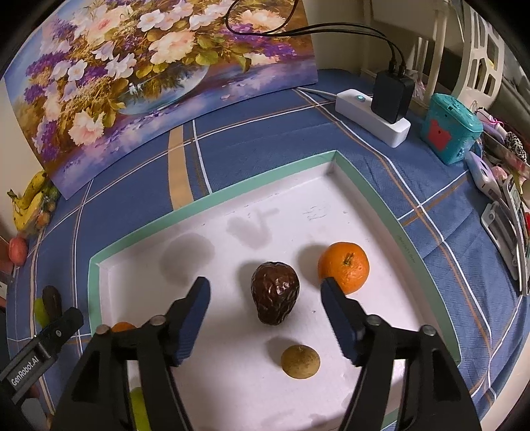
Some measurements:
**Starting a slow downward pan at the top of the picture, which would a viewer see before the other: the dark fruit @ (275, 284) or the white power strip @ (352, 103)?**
the white power strip

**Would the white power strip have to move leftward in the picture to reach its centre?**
yes

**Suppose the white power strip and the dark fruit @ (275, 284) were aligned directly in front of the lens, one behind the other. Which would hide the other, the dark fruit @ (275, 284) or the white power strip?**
the dark fruit

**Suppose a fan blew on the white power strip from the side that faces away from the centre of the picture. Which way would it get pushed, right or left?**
left

